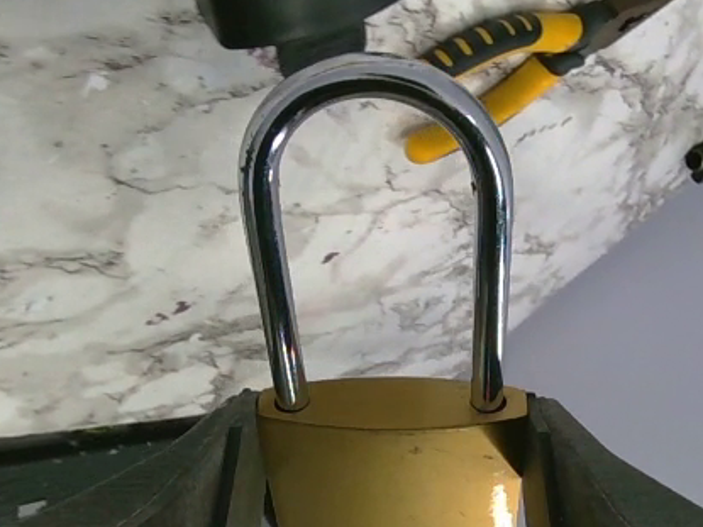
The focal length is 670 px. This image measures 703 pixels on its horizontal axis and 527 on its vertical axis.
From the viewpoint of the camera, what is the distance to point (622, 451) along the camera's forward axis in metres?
0.69

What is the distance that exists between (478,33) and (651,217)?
1.751ft

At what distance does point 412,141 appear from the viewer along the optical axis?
28.1 cm

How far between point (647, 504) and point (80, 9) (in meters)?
0.16

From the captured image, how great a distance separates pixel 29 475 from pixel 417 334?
294 millimetres

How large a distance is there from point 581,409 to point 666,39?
465 mm

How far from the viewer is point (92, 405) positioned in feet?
1.07

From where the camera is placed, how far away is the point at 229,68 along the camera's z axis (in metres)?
0.21

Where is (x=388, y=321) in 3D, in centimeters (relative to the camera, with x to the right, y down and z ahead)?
(2.7, 4.1, 47.2)

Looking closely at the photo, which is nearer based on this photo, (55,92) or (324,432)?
(324,432)

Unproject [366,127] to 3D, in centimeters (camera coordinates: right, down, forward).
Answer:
(0.7, -5.3, 27.0)

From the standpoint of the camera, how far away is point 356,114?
260 mm

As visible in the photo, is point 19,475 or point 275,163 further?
point 19,475

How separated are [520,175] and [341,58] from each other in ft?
1.03

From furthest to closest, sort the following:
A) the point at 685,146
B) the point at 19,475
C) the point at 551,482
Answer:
the point at 685,146 > the point at 19,475 > the point at 551,482

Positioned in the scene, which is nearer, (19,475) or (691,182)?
(19,475)

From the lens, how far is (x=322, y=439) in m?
0.13

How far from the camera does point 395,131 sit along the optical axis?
11.12 inches

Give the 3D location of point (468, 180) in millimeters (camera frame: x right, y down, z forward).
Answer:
(64, -45, 361)

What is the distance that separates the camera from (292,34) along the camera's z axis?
168 mm

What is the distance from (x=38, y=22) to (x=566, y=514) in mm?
155

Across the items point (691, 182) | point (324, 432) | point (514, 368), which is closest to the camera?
point (324, 432)

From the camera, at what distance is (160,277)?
27.3 centimetres
